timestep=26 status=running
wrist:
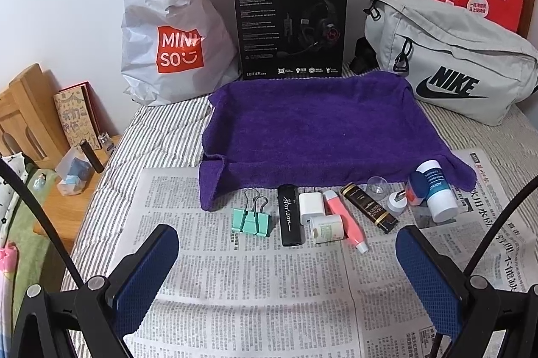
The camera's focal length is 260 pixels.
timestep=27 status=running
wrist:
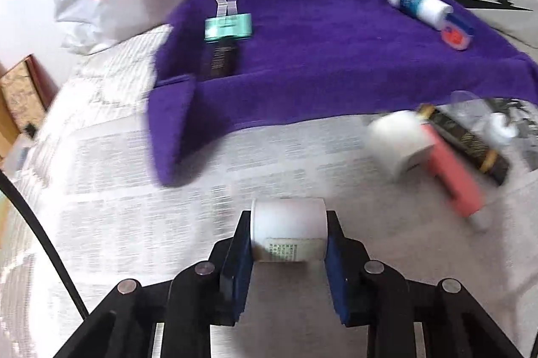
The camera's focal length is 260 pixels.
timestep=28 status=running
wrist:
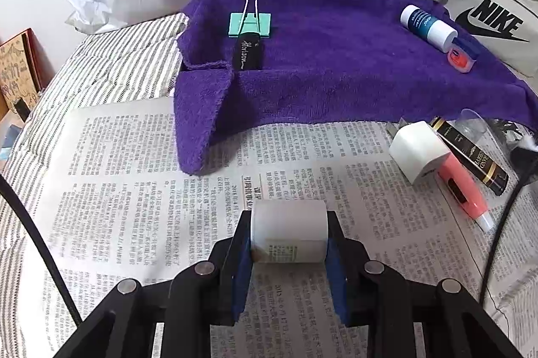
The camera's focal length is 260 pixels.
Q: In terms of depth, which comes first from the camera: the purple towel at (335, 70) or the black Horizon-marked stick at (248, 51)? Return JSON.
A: {"estimate": "purple towel"}
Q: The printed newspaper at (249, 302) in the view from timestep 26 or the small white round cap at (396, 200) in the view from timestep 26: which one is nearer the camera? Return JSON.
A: {"estimate": "printed newspaper"}
